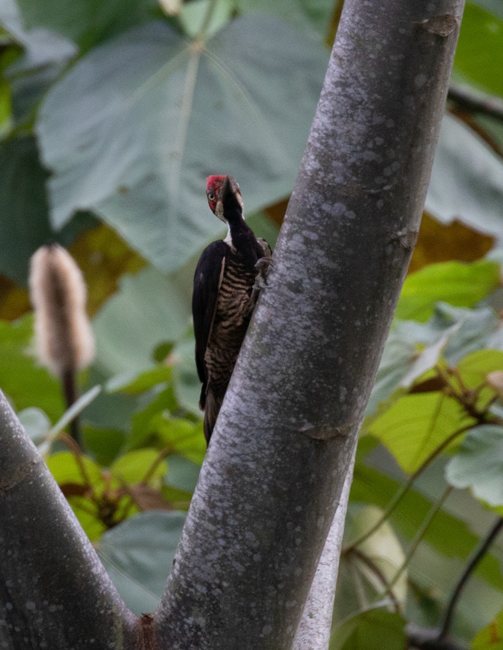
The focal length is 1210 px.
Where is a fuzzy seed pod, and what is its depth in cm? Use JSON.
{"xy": [60, 311], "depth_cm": 158.6}
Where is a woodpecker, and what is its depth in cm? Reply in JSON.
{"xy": [225, 294], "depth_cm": 124.9}
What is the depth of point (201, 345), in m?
1.268
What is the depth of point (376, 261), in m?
0.971
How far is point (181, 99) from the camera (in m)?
1.879
